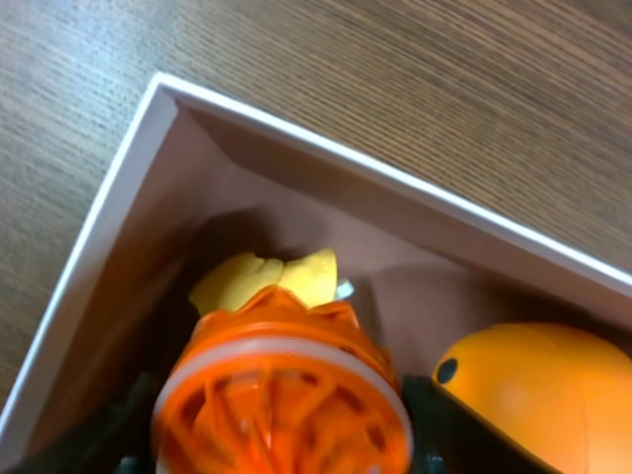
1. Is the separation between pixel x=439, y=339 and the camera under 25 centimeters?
Yes.
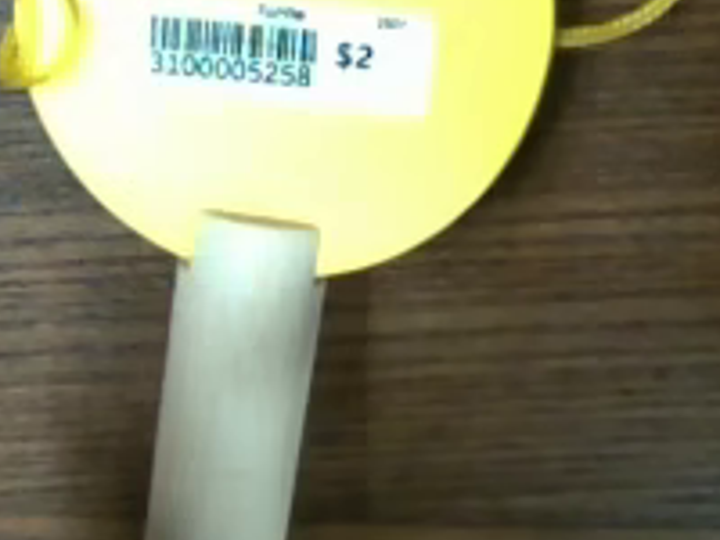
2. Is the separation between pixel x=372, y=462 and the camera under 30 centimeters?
Yes.
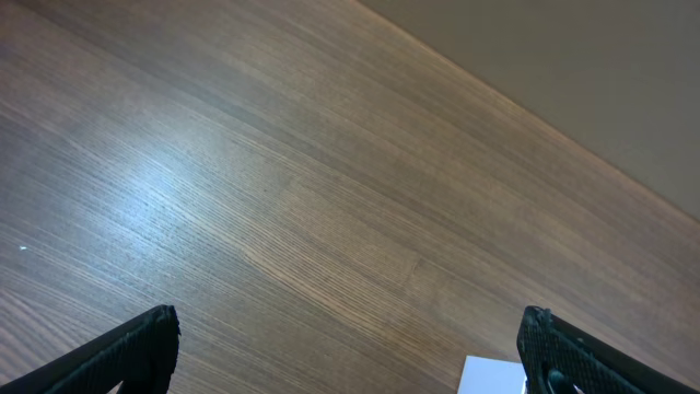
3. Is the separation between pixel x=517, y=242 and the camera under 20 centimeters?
No.
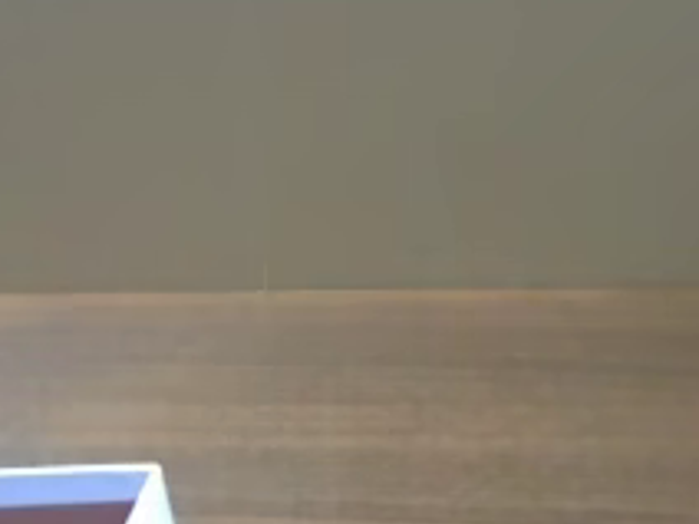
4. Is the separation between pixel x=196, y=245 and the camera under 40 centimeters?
No.
